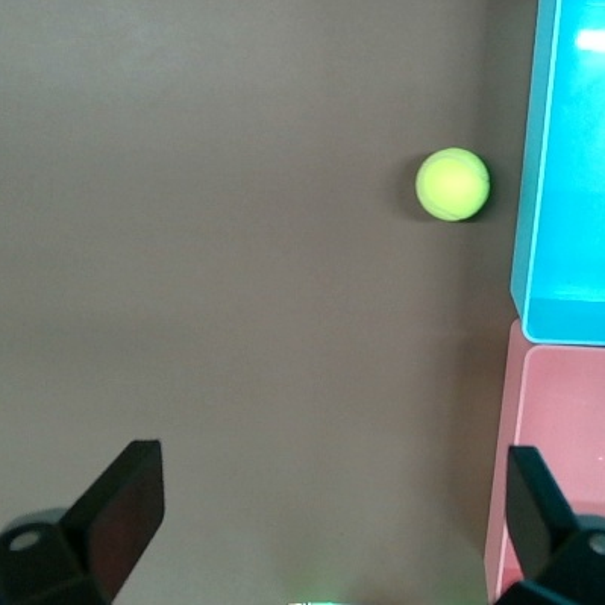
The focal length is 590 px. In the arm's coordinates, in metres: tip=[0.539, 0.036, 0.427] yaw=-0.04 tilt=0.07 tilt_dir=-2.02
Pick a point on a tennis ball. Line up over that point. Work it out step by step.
Tennis ball: at (454, 176)
Going straight down, the gripper lands at: (374, 227)
Gap right in the image: about 0.074 m
Gap up in the image: about 0.053 m
Image right, in the arm's axes = (cos(yaw), sin(yaw)) = (cos(-0.04), sin(-0.04)) = (0.999, -0.040)
Image up, in the arm's axes = (-sin(yaw), cos(yaw)) = (0.040, 0.999)
Move = gap right * image right + gap up * image up = 0.074 * (0.999, -0.040) + 0.053 * (0.040, 0.999) = (0.076, 0.050) m
Goal = tip + move = (0.539, 0.036) + (0.076, 0.050) = (0.615, 0.086) m
Distance to move = sqrt(0.076^2 + 0.050^2) = 0.091 m
Already lined up (within 0.02 m)? 0.091 >= 0.02, so no
